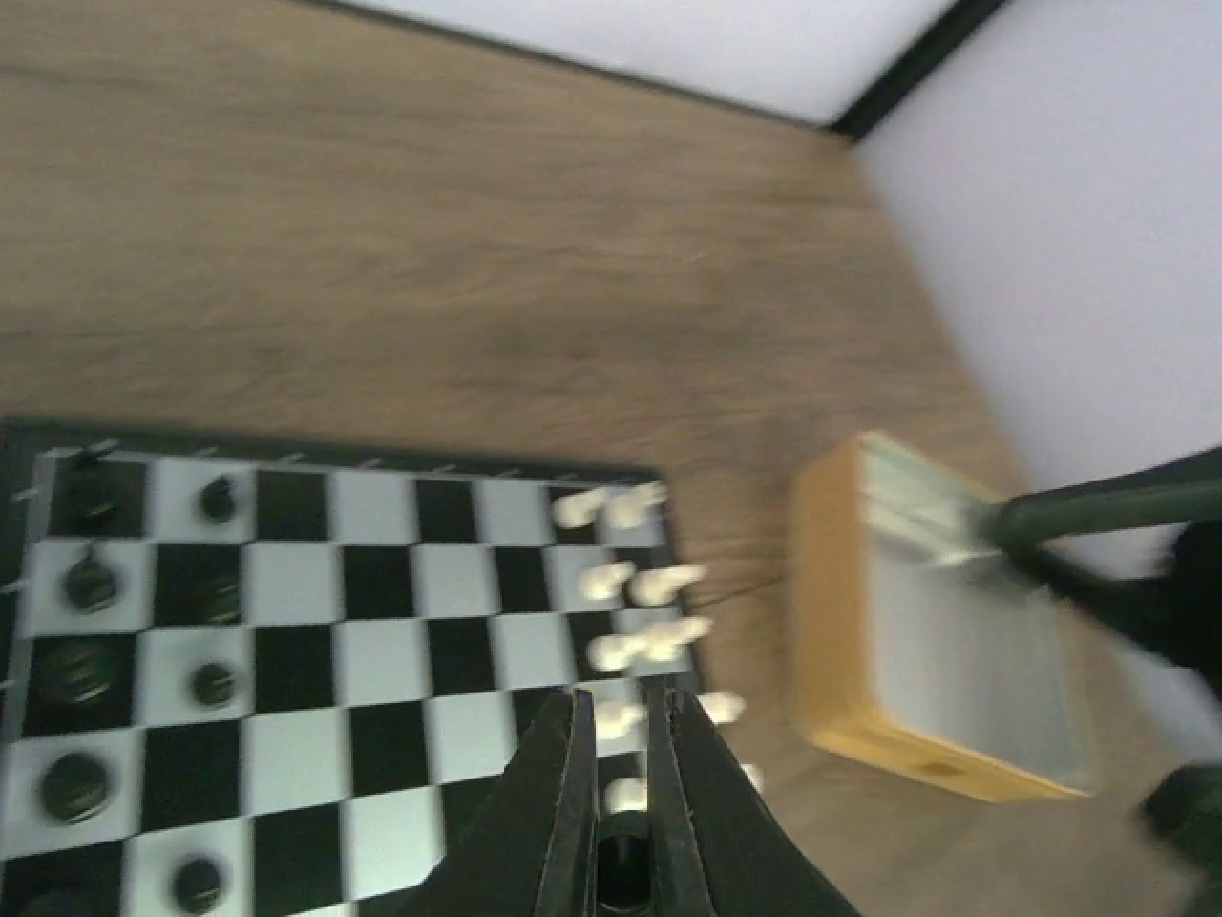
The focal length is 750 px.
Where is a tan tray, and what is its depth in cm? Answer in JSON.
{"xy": [930, 663], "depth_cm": 48.7}
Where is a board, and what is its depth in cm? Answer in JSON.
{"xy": [413, 616], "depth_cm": 30.0}
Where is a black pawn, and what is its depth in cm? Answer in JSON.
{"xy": [197, 879], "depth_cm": 22.9}
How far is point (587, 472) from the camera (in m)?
0.380
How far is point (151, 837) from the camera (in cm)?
22.7
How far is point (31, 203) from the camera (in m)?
0.305
